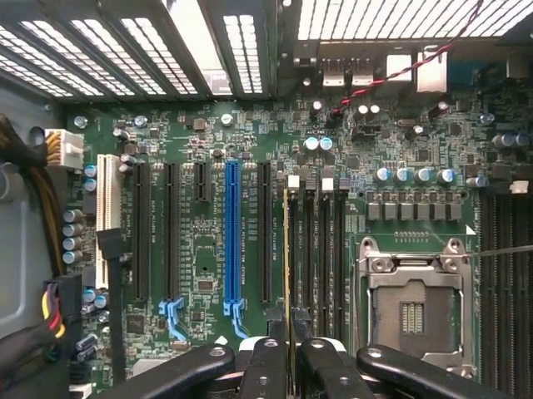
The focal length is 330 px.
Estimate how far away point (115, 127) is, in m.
0.22
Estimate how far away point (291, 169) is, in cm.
21.6
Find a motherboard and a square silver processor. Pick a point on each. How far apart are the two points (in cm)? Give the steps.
Motherboard: at (234, 199), depth ≈ 21.0 cm
Square silver processor: at (419, 311), depth ≈ 21.0 cm
Gap in the image plane ≈ 13.9 cm
Depth gap = 21.0 − 21.0 = 0.0 cm
Total distance = √(gap in the image plane² + depth gap²) = √(13.9² + 0.0²) = 13.9 cm
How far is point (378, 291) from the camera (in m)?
0.21
